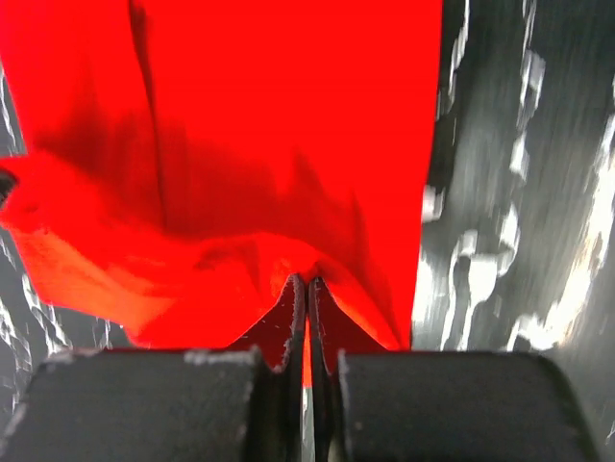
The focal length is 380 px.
Query: Calculate the distance from the spot at x=600, y=144 to the red t-shirt at x=240, y=125. Report lengths in mm.
Result: 164 mm.
Query: What's the distance from my viewpoint to the red t-shirt at x=240, y=125? Report lengths in mm.
Result: 189 mm.
Query: Report the depth value at the spot at x=356, y=50. Report lengths in mm.
Result: 168 mm.
